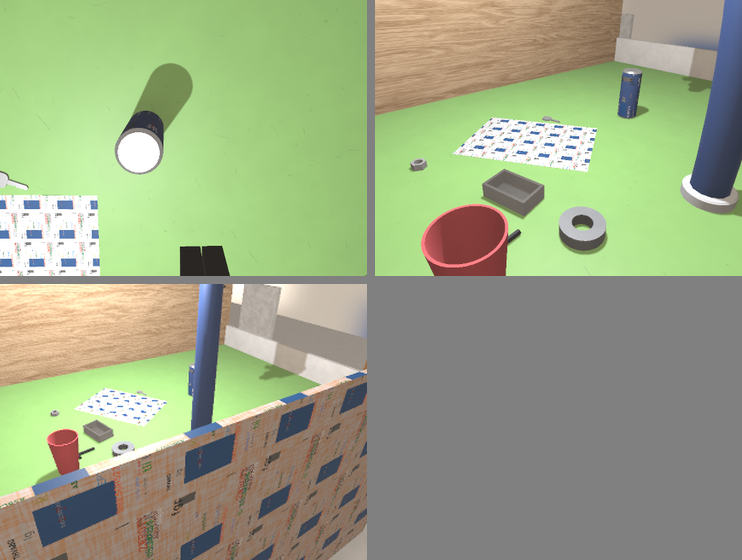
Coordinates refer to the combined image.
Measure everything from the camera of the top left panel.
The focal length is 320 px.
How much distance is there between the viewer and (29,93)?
45.3cm

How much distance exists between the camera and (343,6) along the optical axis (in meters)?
0.450

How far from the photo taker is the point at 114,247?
517 mm

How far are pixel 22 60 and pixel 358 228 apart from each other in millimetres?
590

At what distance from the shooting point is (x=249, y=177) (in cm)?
50.2

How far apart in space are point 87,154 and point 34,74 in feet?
0.440

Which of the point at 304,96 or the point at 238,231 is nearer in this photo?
the point at 304,96

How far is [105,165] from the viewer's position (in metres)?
0.484

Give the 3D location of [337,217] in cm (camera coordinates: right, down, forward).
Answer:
(25.7, 13.2, 52.7)

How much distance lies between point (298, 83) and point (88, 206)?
37.3 centimetres

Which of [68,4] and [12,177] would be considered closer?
[68,4]

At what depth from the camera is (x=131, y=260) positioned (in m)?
0.524

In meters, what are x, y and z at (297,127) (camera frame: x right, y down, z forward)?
(0.176, -0.017, 0.487)

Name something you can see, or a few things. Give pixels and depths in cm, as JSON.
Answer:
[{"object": "key", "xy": [6, 182], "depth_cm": 47.8}, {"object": "can", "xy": [141, 143], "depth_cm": 34.2}]

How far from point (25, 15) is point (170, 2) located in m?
0.197

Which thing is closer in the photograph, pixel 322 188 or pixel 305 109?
pixel 305 109

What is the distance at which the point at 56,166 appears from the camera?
48.0 centimetres

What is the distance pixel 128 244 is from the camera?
0.517 meters
